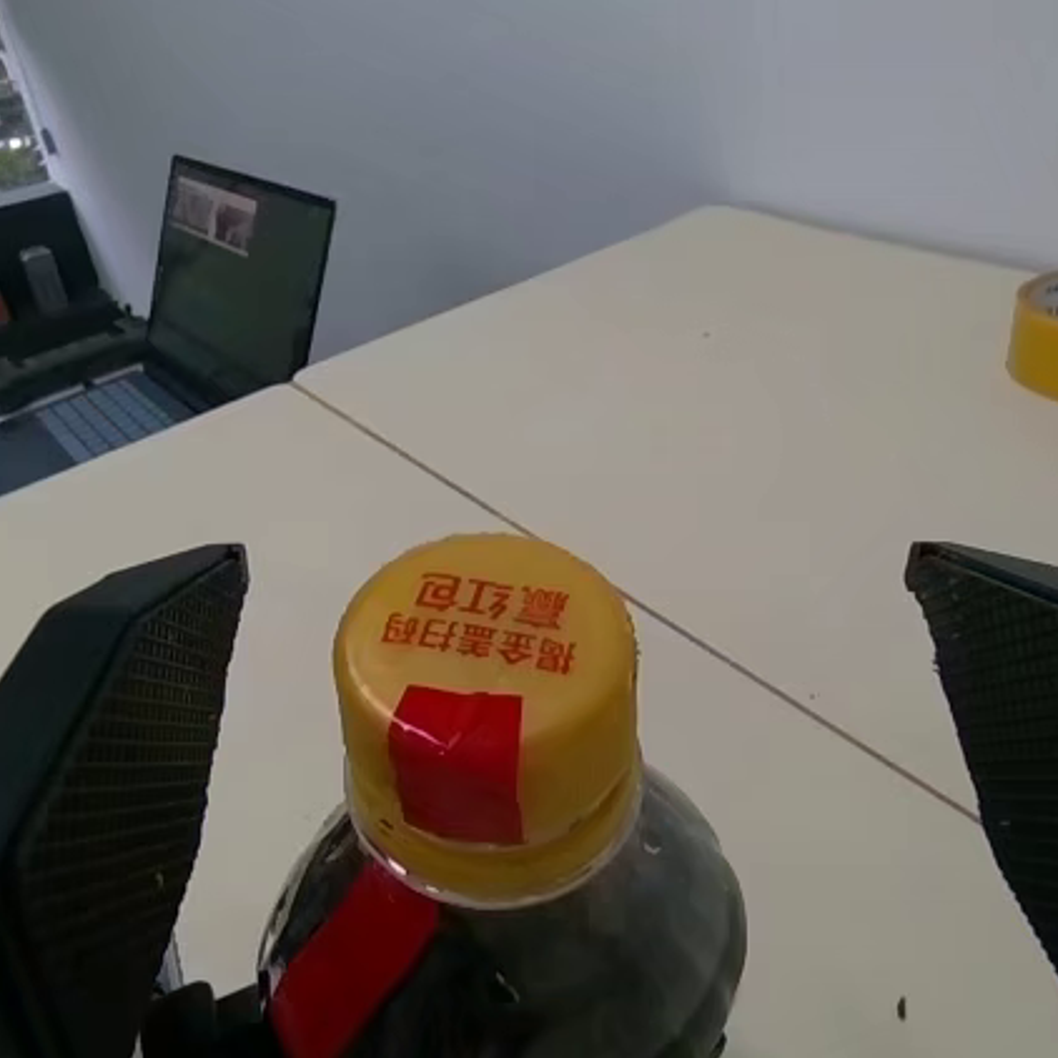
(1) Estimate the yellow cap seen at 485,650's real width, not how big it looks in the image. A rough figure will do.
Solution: about 3 cm
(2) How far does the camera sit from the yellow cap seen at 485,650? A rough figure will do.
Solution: about 9 cm
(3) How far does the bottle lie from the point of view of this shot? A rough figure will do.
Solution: about 10 cm
